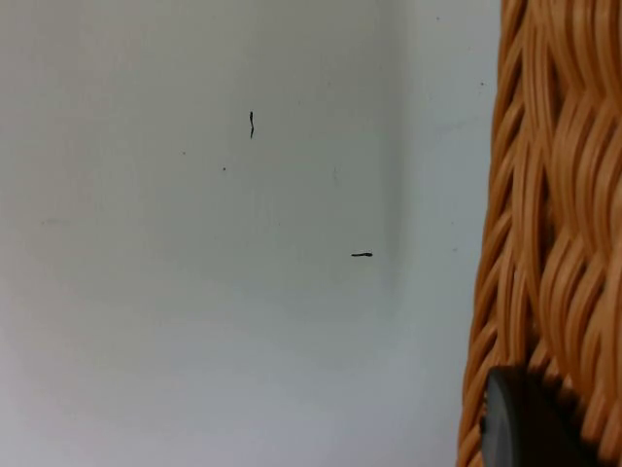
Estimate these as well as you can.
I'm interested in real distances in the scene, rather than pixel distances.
Please give distance of the spot at 88,41 from the spot at 133,313. Reply in plain English.
Answer: 5 inches
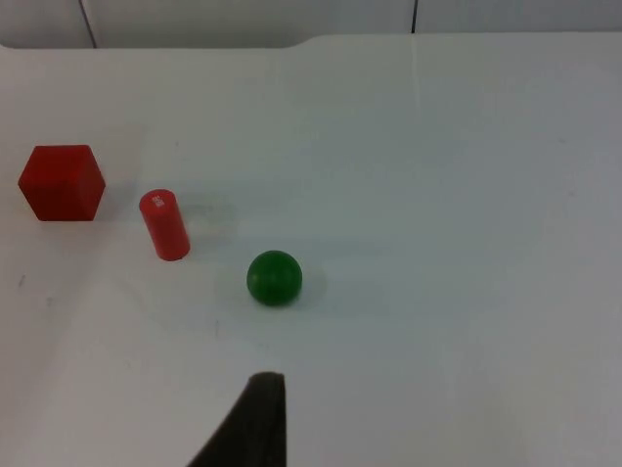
Please give distance of the spot at 387,242 from the spot at 556,150. Reply in plain English.
Answer: 8 inches
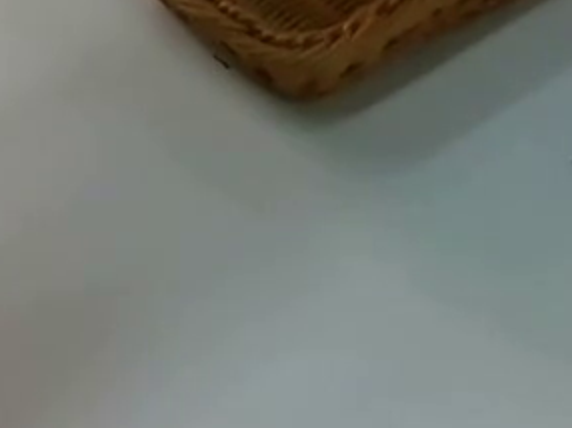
Please give distance of the spot at 145,423 from the spot at 445,281. Reply in plain English.
Answer: 5 inches
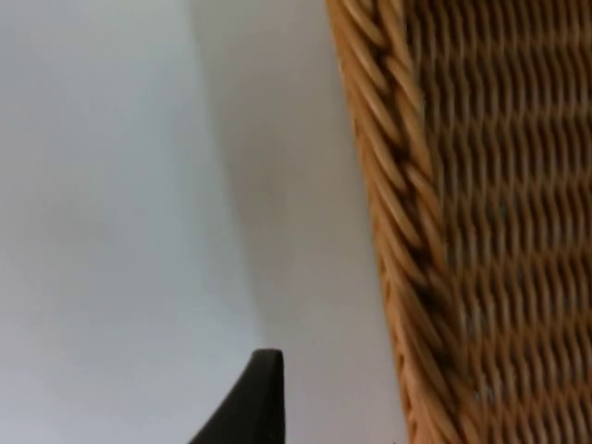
Please give distance of the spot at 240,216 from the spot at 340,89. Reply in plain English.
Answer: 2 inches
